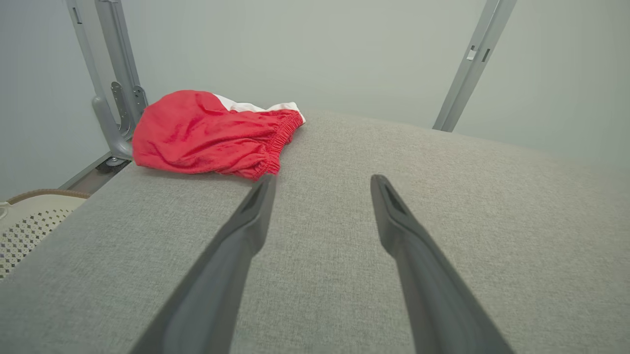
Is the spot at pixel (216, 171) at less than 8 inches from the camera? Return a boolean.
false
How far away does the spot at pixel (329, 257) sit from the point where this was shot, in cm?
About 20.6 centimetres.
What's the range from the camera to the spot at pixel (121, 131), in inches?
It's roughly 30.0 inches from the lens.
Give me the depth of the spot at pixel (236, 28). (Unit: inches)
Roughly 25.8 inches from the viewpoint.
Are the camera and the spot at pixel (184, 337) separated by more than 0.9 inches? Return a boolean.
true
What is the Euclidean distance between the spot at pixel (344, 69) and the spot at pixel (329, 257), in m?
Roughly 0.618 metres in a straight line.
